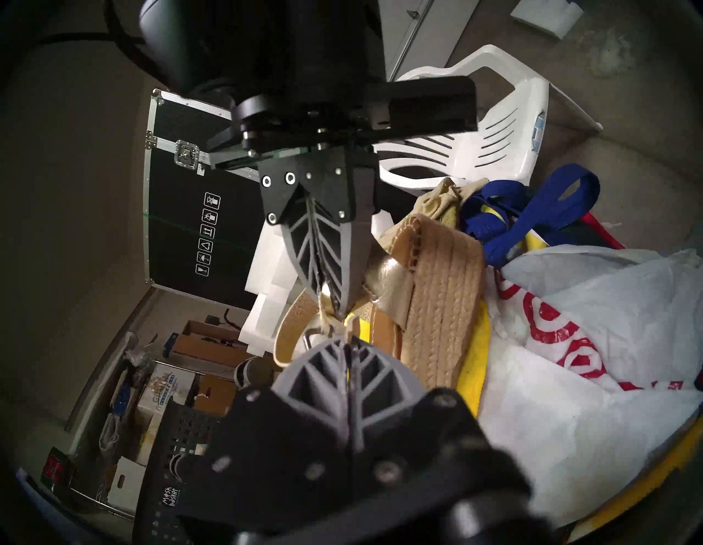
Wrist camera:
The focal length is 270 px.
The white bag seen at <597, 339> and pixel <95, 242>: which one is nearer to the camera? The white bag seen at <597, 339>.
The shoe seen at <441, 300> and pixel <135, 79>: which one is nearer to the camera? The shoe seen at <441, 300>.
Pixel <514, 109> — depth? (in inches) 32.8 inches.
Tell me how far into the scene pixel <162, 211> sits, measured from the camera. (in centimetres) 114.1 centimetres.
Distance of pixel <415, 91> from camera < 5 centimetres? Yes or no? No.
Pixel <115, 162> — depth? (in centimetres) 237.2 centimetres.
